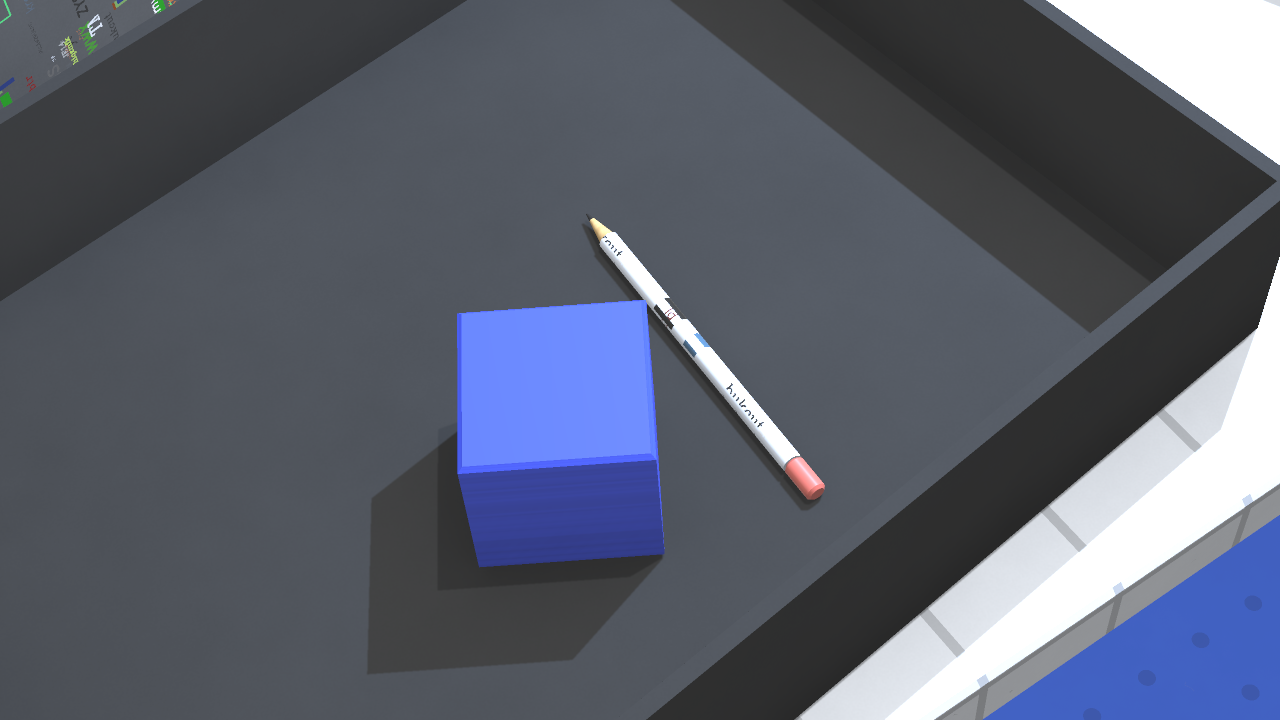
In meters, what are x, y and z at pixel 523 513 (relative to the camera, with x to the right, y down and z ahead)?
(-0.035, 0.046, 0.646)

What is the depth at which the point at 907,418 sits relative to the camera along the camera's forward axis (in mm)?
695

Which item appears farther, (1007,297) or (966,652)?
(1007,297)

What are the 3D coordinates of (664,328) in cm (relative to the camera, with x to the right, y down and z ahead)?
(0.8, -1.0, 72.0)

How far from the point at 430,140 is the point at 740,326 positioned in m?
0.138

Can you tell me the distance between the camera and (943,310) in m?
0.718

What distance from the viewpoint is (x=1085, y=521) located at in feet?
2.210

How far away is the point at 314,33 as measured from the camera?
2.510ft

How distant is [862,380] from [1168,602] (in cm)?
99.3

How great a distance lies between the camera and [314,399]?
2.334 feet

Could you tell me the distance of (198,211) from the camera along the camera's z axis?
0.760 meters

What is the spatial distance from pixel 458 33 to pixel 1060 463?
285 mm

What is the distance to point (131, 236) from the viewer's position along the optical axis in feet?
2.476

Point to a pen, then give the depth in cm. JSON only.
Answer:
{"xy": [709, 363], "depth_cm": 70.3}

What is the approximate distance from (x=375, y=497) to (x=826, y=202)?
7.35 inches

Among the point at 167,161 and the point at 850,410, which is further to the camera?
the point at 167,161

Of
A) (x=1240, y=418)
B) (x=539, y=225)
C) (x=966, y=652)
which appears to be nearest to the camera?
(x=966, y=652)

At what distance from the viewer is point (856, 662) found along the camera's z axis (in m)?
0.646
